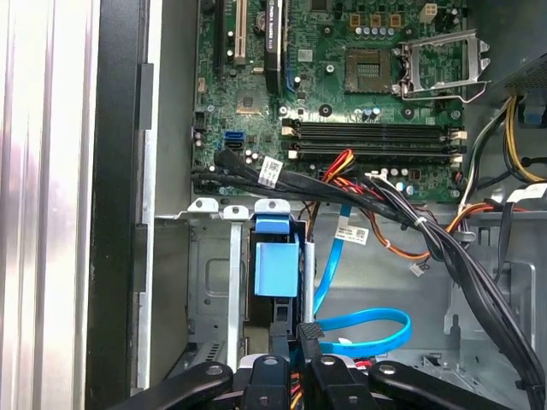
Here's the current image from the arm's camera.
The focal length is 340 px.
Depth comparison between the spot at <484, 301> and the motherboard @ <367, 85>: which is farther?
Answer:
The motherboard @ <367, 85>.
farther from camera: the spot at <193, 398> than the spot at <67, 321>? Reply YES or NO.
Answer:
NO.
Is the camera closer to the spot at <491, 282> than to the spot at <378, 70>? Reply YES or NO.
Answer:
YES.
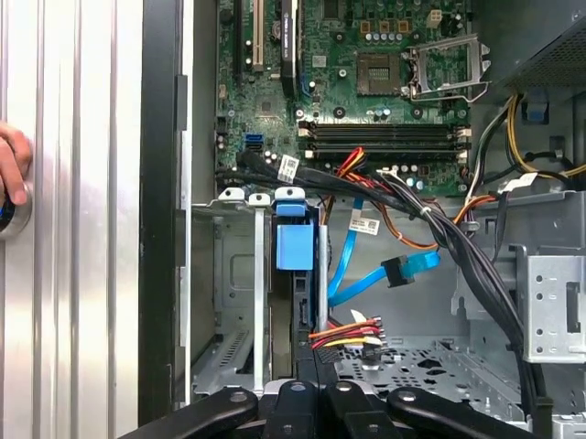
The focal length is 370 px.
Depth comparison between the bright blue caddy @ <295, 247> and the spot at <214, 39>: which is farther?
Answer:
The spot at <214, 39>.
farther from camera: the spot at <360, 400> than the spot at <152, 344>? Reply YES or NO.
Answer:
NO.
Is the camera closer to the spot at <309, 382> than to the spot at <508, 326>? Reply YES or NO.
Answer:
YES.
